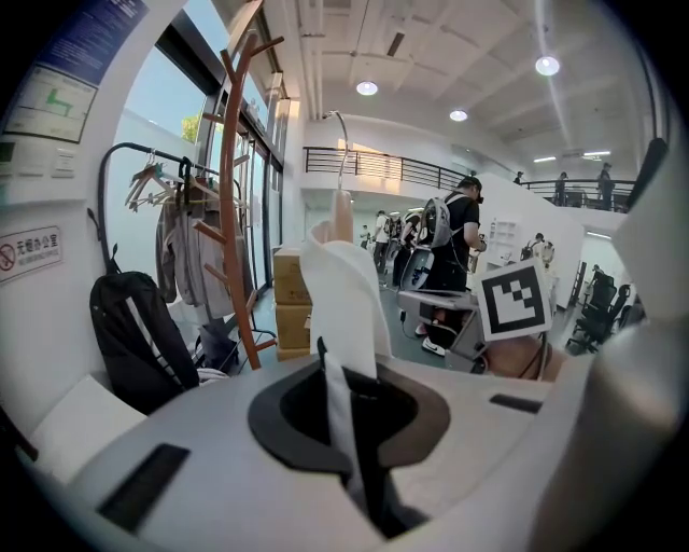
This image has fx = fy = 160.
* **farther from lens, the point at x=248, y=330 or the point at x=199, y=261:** The point at x=199, y=261.
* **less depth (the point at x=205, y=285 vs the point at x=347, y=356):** The point at x=347, y=356.
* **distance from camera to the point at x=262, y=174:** 228.1 centimetres.
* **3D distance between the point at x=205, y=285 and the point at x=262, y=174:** 232.0 centimetres.
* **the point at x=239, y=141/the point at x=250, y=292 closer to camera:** The point at x=250, y=292.
